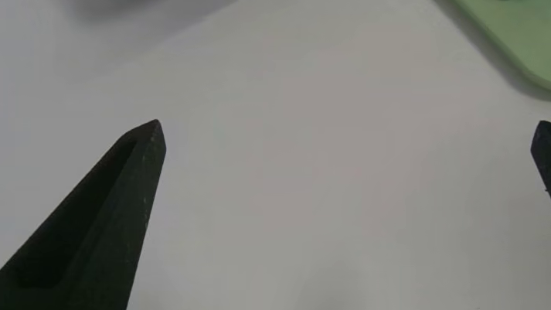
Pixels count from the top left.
[INFO] pixel [501, 273] depth: 251 millimeters.
[INFO] pixel [229, 202] depth: 323 millimeters.
[INFO] pixel [304, 159] depth: 318 millimeters.
[INFO] pixel [229, 89] depth: 363 millimeters.
[INFO] pixel [333, 173] depth: 307 millimeters.
[INFO] pixel [291, 187] depth: 313 millimeters.
